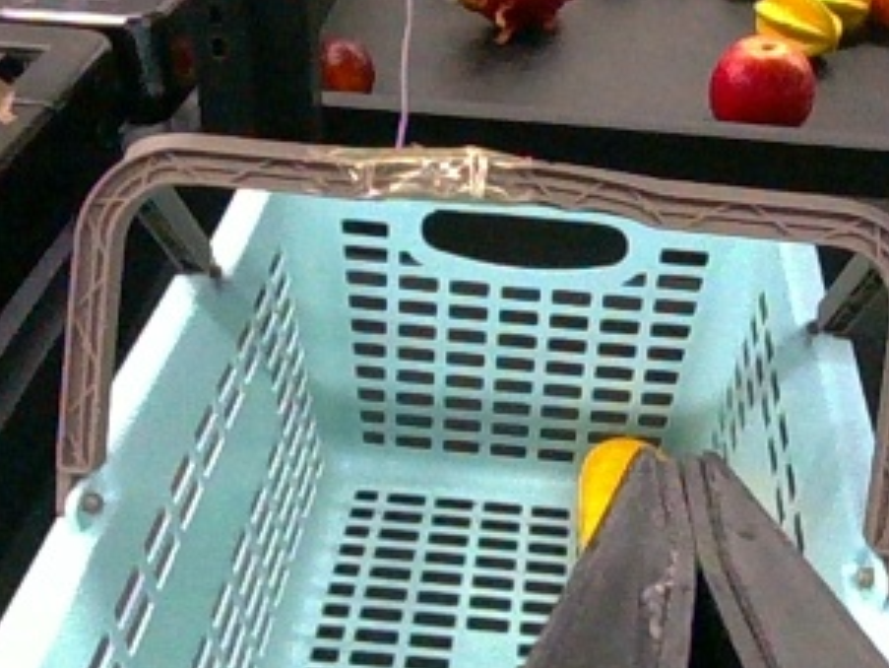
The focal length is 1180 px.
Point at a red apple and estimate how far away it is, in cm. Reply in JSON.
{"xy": [766, 75], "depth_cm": 106.8}
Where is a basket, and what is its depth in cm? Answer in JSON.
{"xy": [287, 598], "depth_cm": 60.9}
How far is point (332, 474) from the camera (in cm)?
68.8
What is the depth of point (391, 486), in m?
0.690
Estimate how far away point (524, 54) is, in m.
1.225
